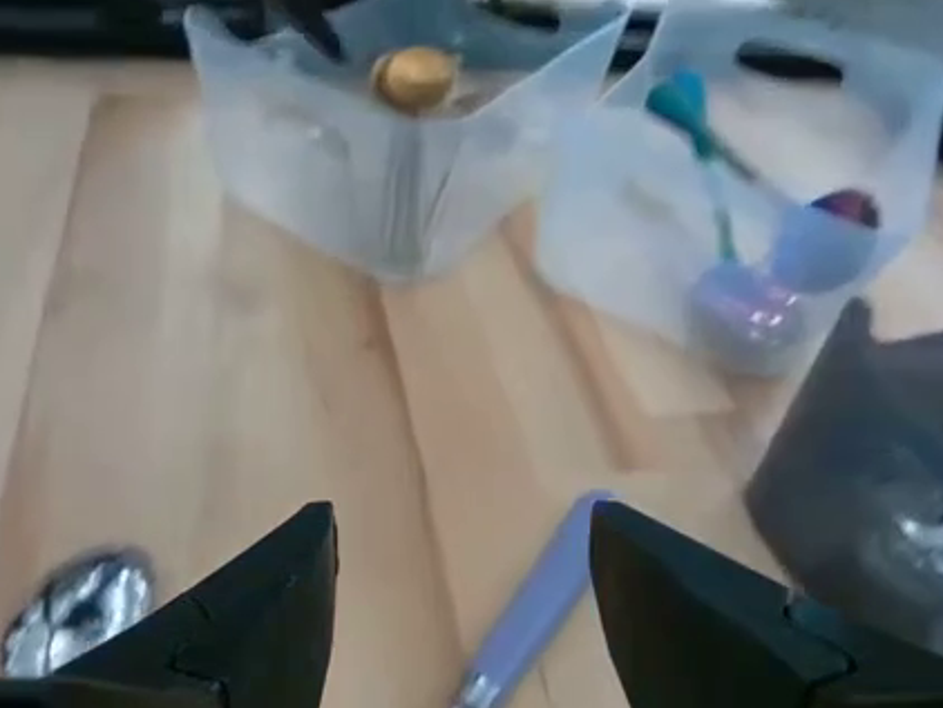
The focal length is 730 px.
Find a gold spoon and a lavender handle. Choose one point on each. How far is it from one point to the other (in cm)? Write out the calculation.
Gold spoon: pixel (412, 79), depth ≈ 40.3 cm
Lavender handle: pixel (483, 682), depth ≈ 20.1 cm
Offset in the image plane ≈ 25.9 cm
Depth offset = 40.3 − 20.1 = 20.2 cm
Distance = √(offset in the image plane² + depth offset²) = √(25.9² + 20.2²) = 32.8 cm
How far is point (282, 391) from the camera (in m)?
0.27
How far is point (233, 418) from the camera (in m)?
0.26
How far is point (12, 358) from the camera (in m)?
0.27
